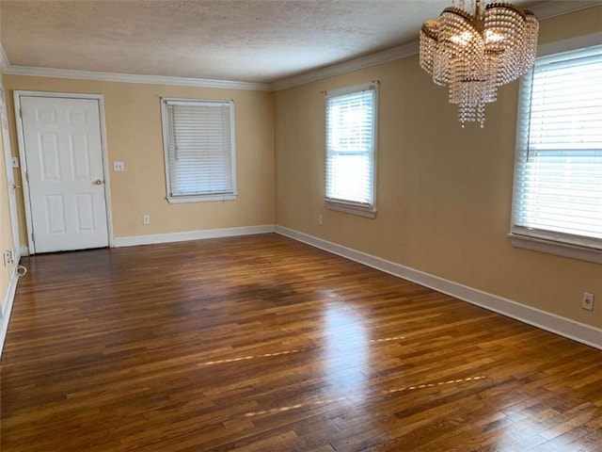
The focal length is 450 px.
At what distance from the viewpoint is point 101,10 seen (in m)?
3.20

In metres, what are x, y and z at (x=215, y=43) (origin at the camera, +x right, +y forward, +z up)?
(-0.80, 4.21, 1.71)

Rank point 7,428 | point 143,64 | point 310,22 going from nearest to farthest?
point 7,428 < point 310,22 < point 143,64

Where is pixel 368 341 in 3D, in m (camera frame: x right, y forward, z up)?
(0.47, 3.12, -0.80)

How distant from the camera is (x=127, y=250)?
6.09m

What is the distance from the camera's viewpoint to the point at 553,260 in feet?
10.7

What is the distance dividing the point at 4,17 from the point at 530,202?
4.15 meters

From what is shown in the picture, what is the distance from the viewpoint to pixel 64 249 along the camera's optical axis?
5.96 metres

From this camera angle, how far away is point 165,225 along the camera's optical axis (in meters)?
6.60

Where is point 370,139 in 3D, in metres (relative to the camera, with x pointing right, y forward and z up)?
(0.78, 5.04, 0.97)

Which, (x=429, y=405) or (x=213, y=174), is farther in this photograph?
(x=213, y=174)

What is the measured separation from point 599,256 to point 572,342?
2.05 feet

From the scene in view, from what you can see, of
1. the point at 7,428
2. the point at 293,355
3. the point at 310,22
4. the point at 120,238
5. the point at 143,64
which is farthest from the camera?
the point at 120,238

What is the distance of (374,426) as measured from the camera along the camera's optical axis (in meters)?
2.16

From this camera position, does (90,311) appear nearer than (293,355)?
No

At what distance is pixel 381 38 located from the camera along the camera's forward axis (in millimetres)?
4051

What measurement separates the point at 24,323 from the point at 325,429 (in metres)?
2.62

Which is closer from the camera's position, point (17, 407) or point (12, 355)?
point (17, 407)

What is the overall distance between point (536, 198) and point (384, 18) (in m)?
1.78

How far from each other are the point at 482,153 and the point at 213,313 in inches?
101

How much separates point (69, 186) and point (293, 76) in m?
3.34

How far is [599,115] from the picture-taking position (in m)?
2.90

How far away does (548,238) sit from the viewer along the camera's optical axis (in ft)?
10.7
